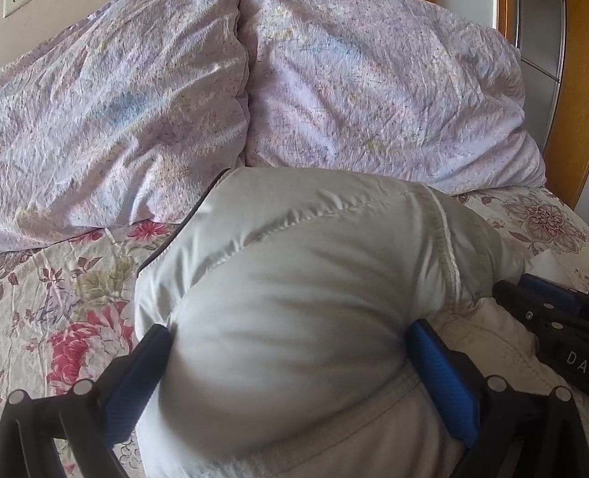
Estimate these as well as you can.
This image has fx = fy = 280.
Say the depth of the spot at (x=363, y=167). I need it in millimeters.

332 millimeters.

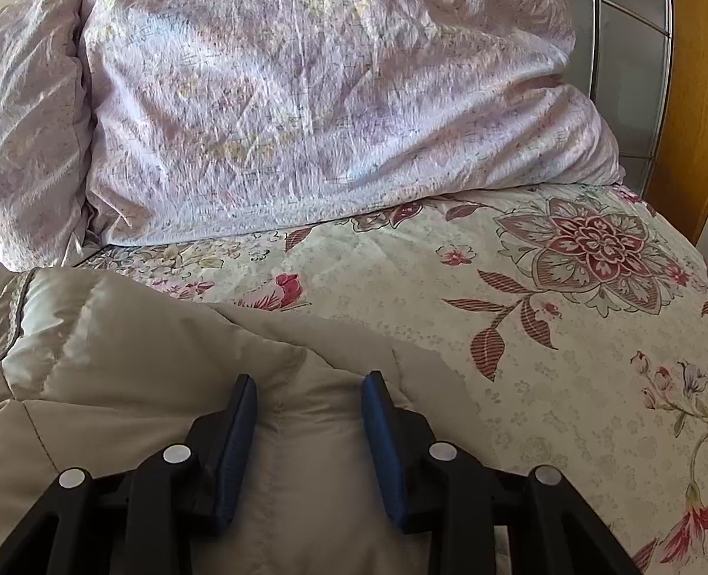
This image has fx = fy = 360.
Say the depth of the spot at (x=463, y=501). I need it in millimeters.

60 millimeters.

